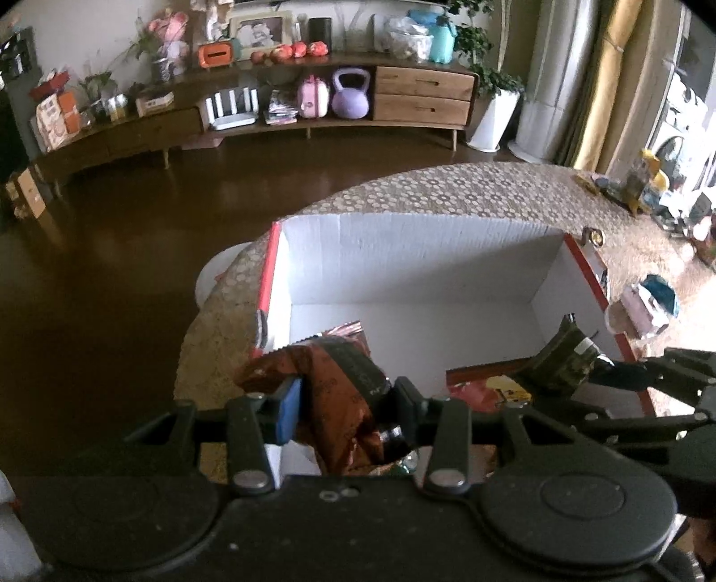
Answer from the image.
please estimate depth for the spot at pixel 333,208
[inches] 17.6 in
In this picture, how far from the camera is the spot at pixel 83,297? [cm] 98.5 cm
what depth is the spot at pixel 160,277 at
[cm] 104.6 cm
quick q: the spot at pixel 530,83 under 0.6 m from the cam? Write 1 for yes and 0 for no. 0
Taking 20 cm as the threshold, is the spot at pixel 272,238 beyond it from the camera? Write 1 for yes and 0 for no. 1
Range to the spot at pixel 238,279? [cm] 36.1 cm
